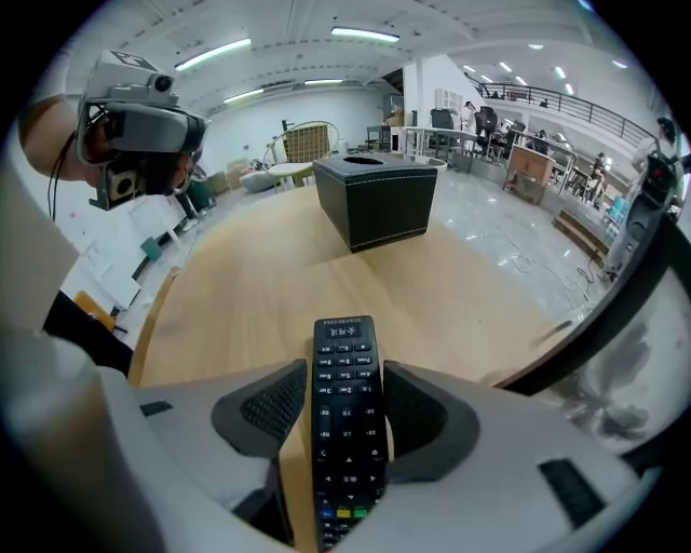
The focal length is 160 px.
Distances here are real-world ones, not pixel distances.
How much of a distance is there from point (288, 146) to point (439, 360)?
211.7cm

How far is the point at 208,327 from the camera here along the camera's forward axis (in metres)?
0.14

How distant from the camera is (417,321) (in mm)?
127

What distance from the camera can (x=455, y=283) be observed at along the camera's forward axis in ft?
0.49

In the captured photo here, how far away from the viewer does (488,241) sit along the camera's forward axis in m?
0.92

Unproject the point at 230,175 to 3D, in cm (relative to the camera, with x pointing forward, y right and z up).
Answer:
(293.6, -272.2, 243.4)

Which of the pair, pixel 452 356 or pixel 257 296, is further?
pixel 257 296

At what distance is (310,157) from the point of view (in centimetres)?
157.4

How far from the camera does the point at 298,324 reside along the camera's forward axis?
0.443 feet

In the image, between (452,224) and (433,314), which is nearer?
(433,314)

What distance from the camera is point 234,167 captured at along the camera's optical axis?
2926 mm

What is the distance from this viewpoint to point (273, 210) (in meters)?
0.35

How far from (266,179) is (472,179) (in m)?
3.42

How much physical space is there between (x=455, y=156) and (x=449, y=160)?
157 mm

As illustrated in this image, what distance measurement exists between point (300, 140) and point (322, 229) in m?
1.91

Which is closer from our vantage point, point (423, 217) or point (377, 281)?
point (377, 281)

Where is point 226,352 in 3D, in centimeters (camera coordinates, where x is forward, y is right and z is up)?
(11.9, -10.8, -6.6)

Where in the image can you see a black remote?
(347, 422)
